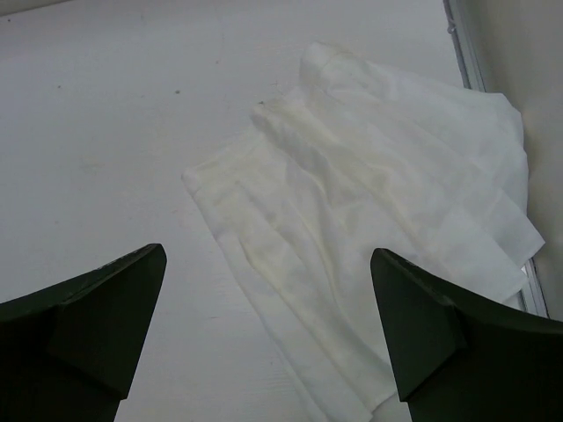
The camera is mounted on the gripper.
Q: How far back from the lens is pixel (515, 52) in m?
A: 0.388m
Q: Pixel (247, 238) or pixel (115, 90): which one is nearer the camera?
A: pixel (247, 238)
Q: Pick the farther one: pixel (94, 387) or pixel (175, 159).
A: pixel (175, 159)
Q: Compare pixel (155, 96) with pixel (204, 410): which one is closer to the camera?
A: pixel (204, 410)
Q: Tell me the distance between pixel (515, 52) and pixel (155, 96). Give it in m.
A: 0.472m
